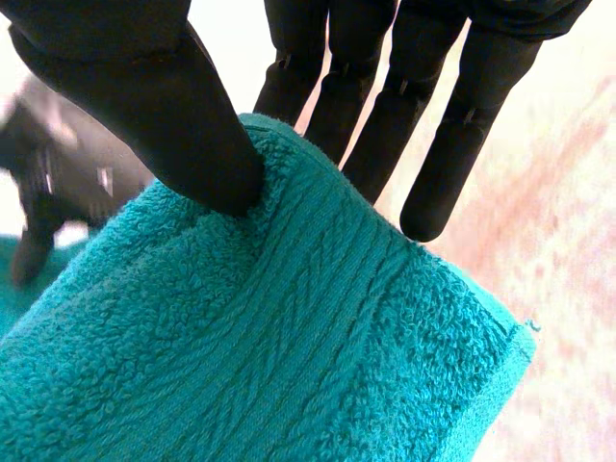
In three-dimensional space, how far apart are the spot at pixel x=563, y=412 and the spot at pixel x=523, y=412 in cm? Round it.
6 centimetres

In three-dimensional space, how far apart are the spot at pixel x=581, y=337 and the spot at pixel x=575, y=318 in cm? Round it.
3 centimetres

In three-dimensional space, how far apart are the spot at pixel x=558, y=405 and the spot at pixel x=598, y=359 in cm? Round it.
9 centimetres

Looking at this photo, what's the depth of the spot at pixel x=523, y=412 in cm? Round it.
60 centimetres

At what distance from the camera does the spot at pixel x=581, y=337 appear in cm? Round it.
55 centimetres

